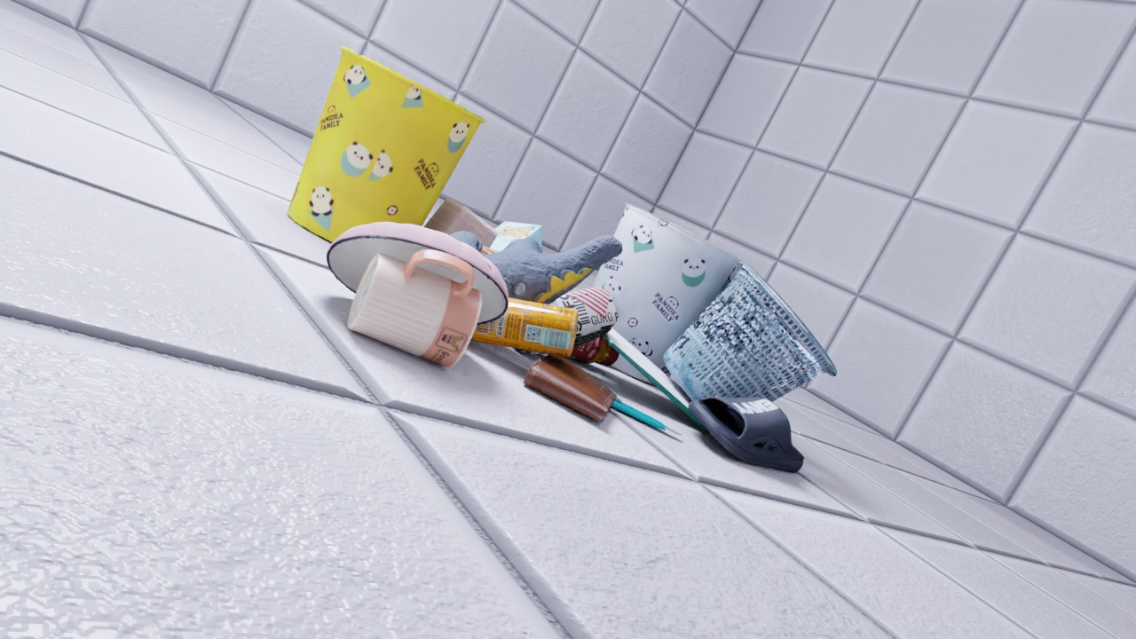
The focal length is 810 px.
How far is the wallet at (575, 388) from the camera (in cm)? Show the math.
Opposite edges: (532, 365), (611, 406)
Real size ≈ 10.4 cm
Size in the image = √((611 - 532)² + (406 - 365)²) = 89 px
Depth = focal length · real size / size in the image = 810 · 10.4 / 89 = 94.7 cm
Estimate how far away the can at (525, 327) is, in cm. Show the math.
Opposite edges: (476, 325), (575, 340)
Real size ≈ 11.7 cm
Size in the image = √((575 - 476)² + (340 - 325)²) = 100 px
Depth = focal length · real size / size in the image = 810 · 11.7 / 100 = 94.8 cm
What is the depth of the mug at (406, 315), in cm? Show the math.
Opposite edges: (362, 278), (478, 323)
Real size ≈ 11.9 cm
Size in the image = √((478 - 362)² + (323 - 278)²) = 124 px
Depth = focal length · real size / size in the image = 810 · 11.9 / 124 = 77.7 cm
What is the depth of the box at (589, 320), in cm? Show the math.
Opposite edges: (549, 305), (617, 318)
Real size ≈ 9.4 cm
Size in the image = √((617 - 549)² + (318 - 305)²) = 69 px
Depth = focal length · real size / size in the image = 810 · 9.4 / 69 = 110.3 cm
